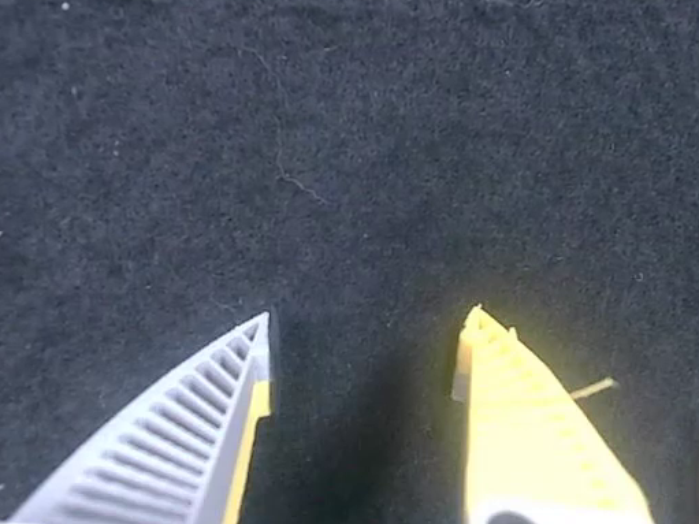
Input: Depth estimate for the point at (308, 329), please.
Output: 14.7 cm
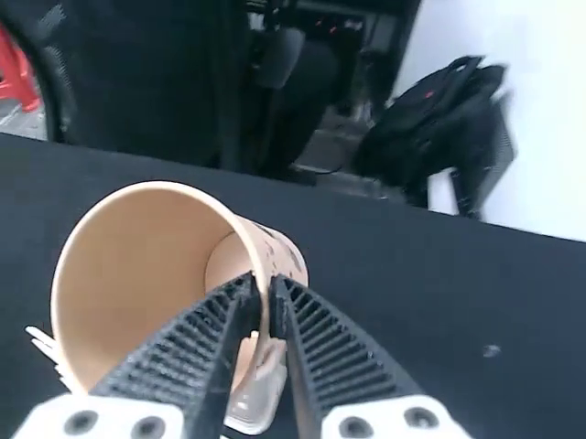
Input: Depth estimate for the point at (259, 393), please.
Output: 36.1 cm
